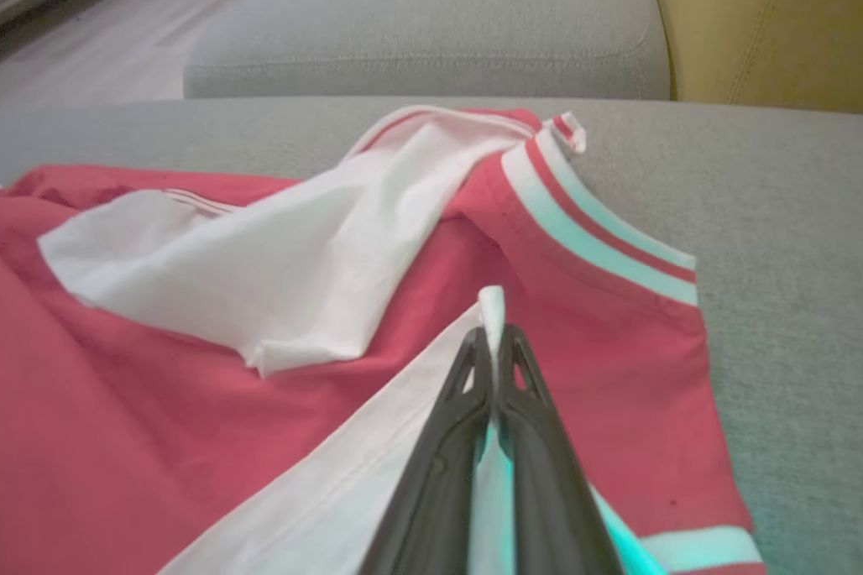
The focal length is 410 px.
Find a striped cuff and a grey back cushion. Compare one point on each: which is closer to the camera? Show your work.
Striped cuff: pixel (598, 231), depth ≈ 12.0 cm
Grey back cushion: pixel (421, 28), depth ≈ 40.7 cm
Compare the depths: 12.0 < 40.7
Closer: striped cuff
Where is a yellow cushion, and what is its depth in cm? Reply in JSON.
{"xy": [841, 38], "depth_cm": 28.5}
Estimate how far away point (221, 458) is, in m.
0.115
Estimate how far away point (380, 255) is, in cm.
12.3
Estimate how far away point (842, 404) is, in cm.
12.8
